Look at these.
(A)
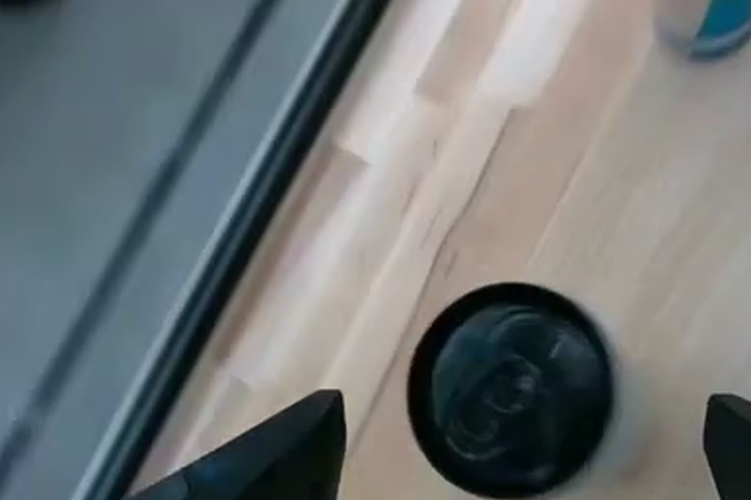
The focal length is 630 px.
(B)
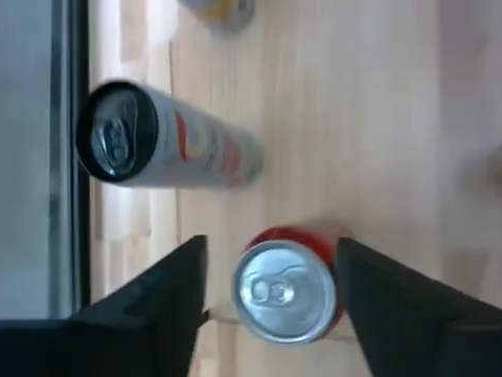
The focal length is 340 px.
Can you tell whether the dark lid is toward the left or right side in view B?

Left

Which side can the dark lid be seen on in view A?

Right

